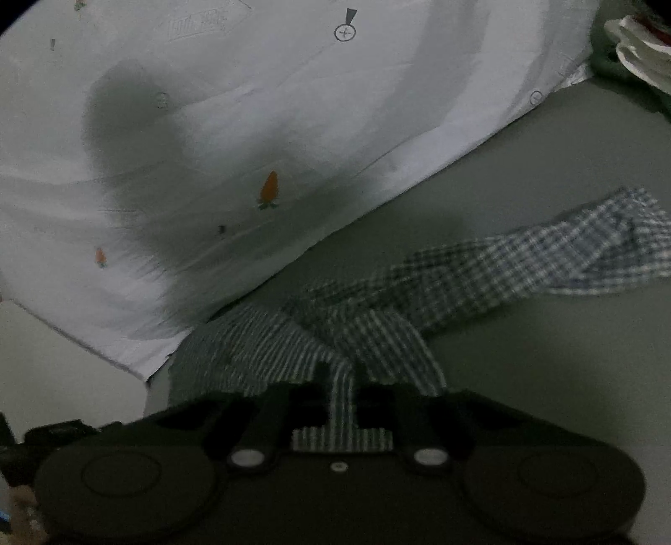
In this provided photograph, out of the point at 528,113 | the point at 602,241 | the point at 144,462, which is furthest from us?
the point at 528,113

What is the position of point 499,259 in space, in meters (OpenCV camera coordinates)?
(0.148, -0.026, 0.262)

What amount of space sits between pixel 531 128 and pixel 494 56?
0.12 metres

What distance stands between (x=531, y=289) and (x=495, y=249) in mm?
54

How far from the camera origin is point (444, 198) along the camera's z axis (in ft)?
1.28

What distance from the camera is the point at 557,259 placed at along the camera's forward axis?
222mm

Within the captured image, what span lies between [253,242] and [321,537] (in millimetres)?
502

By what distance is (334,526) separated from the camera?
0.124ft

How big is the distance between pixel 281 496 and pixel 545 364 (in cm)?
22.9

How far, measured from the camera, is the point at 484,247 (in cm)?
27.7

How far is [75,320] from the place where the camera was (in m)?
0.55

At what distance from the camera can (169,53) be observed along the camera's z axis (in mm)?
244

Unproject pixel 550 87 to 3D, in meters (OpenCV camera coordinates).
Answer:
(0.326, -0.311, 0.324)

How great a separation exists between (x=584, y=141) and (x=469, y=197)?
0.635 feet

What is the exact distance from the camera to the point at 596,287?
0.19 metres

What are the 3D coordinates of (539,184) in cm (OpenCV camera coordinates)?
(23.6, -12.1, 29.8)

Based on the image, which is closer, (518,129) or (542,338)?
(542,338)

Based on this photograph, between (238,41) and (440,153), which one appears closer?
(238,41)

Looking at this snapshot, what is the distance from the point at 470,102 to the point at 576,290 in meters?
0.32

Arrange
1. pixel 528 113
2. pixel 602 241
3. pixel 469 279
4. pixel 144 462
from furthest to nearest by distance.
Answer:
1. pixel 528 113
2. pixel 469 279
3. pixel 602 241
4. pixel 144 462

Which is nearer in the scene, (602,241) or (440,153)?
(602,241)

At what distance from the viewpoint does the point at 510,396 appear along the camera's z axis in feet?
0.66

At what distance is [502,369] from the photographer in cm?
22.0
